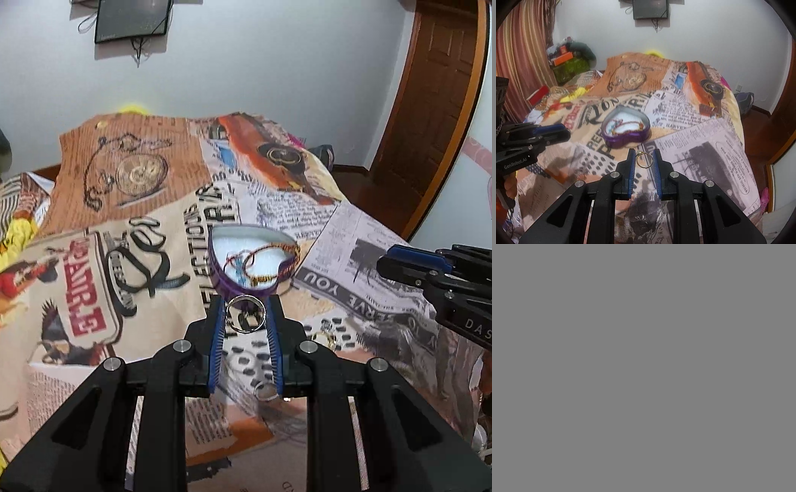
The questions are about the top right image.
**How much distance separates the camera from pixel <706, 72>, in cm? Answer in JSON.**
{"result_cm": 56.4}

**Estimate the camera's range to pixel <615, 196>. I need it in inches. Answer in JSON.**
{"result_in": 2.5}

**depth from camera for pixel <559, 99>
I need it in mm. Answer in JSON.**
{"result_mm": 723}

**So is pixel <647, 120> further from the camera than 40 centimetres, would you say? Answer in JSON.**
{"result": false}

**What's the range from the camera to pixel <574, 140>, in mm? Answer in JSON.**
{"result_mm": 246}

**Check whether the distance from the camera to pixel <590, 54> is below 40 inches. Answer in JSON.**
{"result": false}

